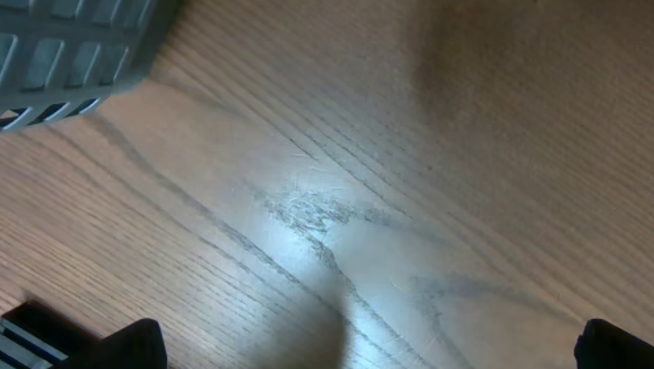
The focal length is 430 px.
[request] Where along the depth axis is the spot at x=219, y=75, counting from the camera?
[a] 122.1cm [b] 12.2cm [c] 26.3cm [d] 56.7cm
[reply] c
[request] Depth of the spot at x=86, y=125 from the viewer?
[a] 11.9cm [b] 28.9cm [c] 18.5cm
[reply] b
[request] Which sits in front relative to the camera, the spot at x=550, y=173 or the spot at x=279, y=223?
[a] the spot at x=550, y=173 [b] the spot at x=279, y=223
[reply] a
